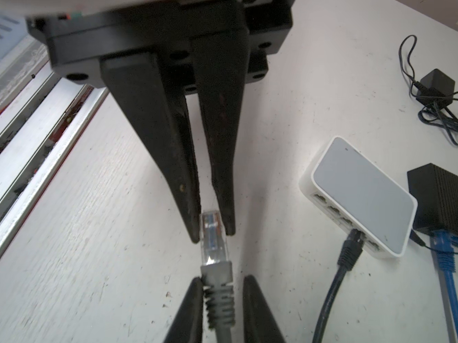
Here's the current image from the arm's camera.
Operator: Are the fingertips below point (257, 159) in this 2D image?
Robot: Yes
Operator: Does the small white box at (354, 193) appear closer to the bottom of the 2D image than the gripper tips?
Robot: No
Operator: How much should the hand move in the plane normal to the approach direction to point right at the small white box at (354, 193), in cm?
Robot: 12.4 centimeters to the right, 4.0 centimeters down
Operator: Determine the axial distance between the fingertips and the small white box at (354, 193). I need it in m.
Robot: Approx. 0.115 meters
